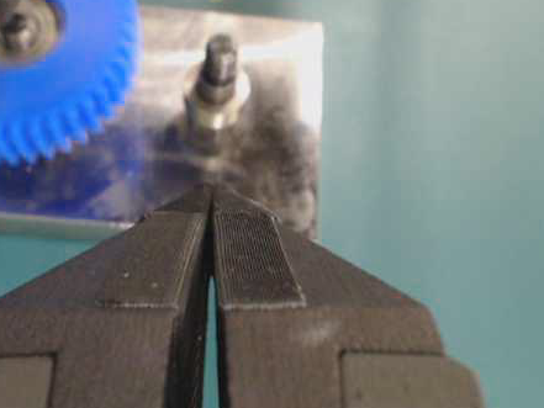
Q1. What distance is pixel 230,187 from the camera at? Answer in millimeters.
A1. 301 mm

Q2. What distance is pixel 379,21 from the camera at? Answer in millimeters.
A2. 363 mm

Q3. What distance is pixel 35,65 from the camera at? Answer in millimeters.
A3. 252 mm

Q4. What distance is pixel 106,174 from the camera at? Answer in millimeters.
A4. 296 mm

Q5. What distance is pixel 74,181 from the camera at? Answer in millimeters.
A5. 293 mm

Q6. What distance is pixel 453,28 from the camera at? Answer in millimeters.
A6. 367 mm

